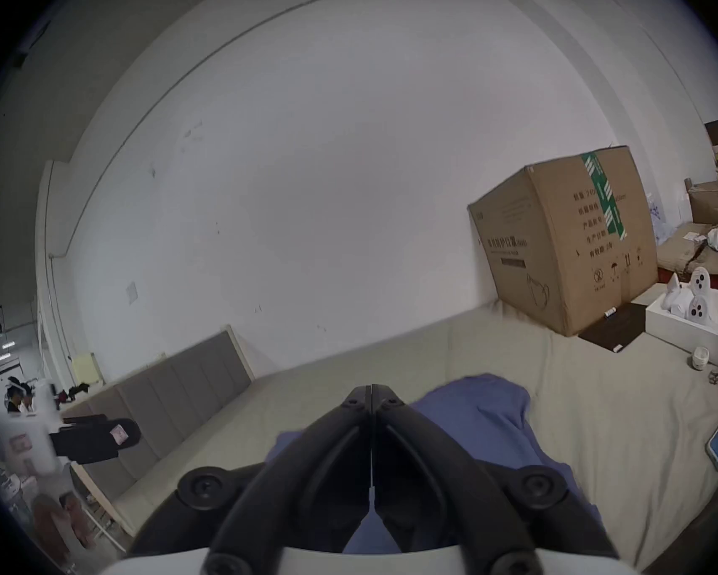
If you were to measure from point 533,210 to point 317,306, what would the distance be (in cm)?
105.9

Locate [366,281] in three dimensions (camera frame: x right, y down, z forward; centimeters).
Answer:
(3.7, -3.2, 119.5)

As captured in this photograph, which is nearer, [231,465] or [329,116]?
[231,465]

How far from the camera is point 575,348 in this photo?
0.436 m

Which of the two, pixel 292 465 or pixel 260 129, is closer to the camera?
pixel 292 465

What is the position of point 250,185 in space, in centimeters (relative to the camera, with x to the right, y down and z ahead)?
(-64.1, -59.7, 123.7)

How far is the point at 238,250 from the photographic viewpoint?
1.295 meters

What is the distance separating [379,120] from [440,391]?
1.270 metres

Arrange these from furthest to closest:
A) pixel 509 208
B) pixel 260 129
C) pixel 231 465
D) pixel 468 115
1. pixel 260 129
2. pixel 468 115
3. pixel 509 208
4. pixel 231 465

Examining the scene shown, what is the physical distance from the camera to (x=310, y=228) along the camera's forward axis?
3.965ft

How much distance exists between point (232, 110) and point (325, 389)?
1.809 metres

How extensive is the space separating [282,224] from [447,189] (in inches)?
34.73

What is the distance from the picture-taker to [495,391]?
449mm

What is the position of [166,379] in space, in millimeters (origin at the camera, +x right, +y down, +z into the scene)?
(-867, 406, 796)

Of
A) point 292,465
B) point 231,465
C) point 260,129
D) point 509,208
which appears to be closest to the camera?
point 292,465

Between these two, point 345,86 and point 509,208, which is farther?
point 345,86

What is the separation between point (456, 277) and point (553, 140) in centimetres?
105.3

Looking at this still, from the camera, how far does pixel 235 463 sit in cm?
51.2

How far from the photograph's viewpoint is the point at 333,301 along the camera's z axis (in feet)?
4.058

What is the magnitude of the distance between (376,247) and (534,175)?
798 millimetres

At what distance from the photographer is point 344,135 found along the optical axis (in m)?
1.114

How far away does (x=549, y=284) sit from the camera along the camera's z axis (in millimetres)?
556

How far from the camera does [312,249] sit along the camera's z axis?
4.005 feet
